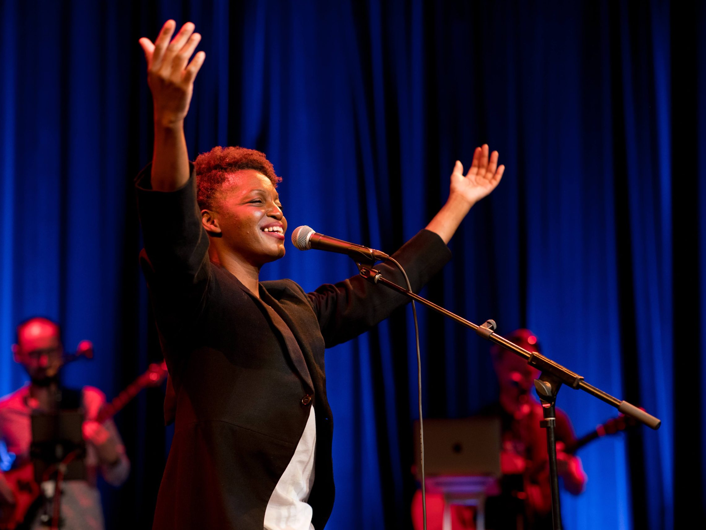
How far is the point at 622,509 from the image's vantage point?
4.47 m

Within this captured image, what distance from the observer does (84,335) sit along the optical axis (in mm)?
4403

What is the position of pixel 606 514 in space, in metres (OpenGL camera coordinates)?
(1.43, -1.41, -4.49)

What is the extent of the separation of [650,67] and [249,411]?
408cm

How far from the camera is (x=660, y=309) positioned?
463cm

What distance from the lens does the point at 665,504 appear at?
14.4ft

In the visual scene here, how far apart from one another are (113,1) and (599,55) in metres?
2.95

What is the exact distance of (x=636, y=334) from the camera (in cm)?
455

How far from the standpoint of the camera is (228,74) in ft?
15.1

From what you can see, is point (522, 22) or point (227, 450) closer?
point (227, 450)

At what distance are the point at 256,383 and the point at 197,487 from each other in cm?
24

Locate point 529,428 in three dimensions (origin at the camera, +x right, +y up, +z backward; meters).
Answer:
(0.96, -0.89, -4.34)

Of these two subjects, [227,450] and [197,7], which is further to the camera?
[197,7]

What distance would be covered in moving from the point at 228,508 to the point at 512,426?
3093 millimetres

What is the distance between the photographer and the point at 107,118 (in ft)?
15.0

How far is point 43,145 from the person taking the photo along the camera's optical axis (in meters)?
4.55

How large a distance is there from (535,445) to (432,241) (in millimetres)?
2328

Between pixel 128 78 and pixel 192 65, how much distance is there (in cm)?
343

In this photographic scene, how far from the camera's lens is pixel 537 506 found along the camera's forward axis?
13.8 ft

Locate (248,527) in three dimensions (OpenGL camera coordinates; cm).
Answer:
(-21, -52, -156)

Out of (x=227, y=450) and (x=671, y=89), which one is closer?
(x=227, y=450)
